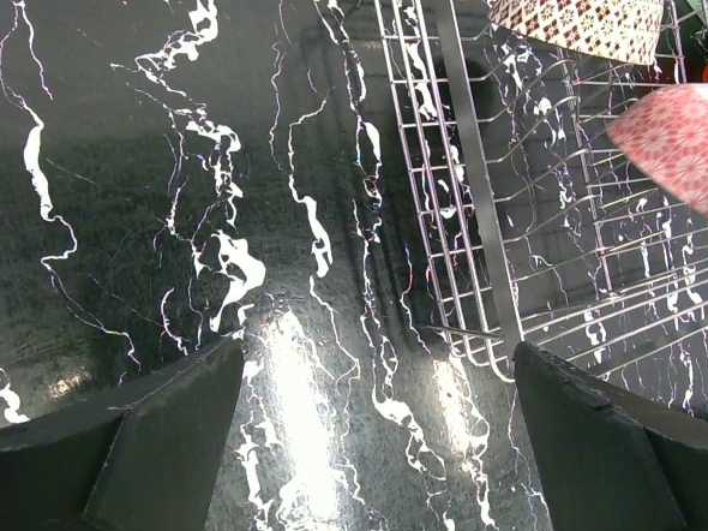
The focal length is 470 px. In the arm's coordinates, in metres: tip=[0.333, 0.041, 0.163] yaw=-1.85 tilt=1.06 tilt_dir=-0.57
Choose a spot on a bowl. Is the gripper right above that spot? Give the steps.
Bowl: at (697, 137)
Spot straight below the gripper: (265, 351)
Offset right in the image ≈ 0.191 m
Offset up in the image ≈ 0.118 m
Image right, in the arm's axes = (cos(yaw), sin(yaw)) = (cos(-1.85), sin(-1.85)) = (-0.276, -0.961)
Image up, in the arm's axes = (-sin(yaw), cos(yaw)) = (0.961, -0.276)
Move = offset right × image right + offset up × image up = 0.191 × (-0.276, -0.961) + 0.118 × (0.961, -0.276) = (0.061, -0.216) m
Target = tip + move = (0.333, 0.041) + (0.061, -0.216) = (0.394, -0.175) m
Distance to move = √(0.061² + (-0.216)²) = 0.224 m
Lined up (within 0.02 m)? 0.224 ≥ 0.02, so no
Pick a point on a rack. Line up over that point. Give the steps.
Rack: at (558, 249)
Spot straight below the gripper: (265, 351)
Offset right in the image ≈ 0.252 m
Offset up in the image ≈ 0.092 m
Image right, in the arm's axes = (cos(yaw), sin(yaw)) = (cos(-1.85), sin(-1.85)) = (-0.276, -0.961)
Image up, in the arm's axes = (-sin(yaw), cos(yaw)) = (0.961, -0.276)
Move = offset right × image right + offset up × image up = 0.252 × (-0.276, -0.961) + 0.092 × (0.961, -0.276) = (0.019, -0.268) m
Target = tip + move = (0.333, 0.041) + (0.019, -0.268) = (0.352, -0.227) m
Distance to move = √(0.019² + (-0.268)²) = 0.269 m
Lined up before moving (within 0.02 m)? 0.269 ≥ 0.02, so no
